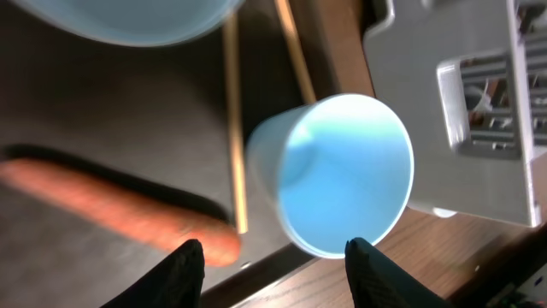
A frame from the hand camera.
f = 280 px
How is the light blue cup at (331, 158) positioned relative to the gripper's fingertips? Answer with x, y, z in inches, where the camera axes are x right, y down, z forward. 1.5, -1.2, 3.5
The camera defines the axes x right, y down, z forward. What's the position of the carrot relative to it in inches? -2.6, 1.6, 6.2
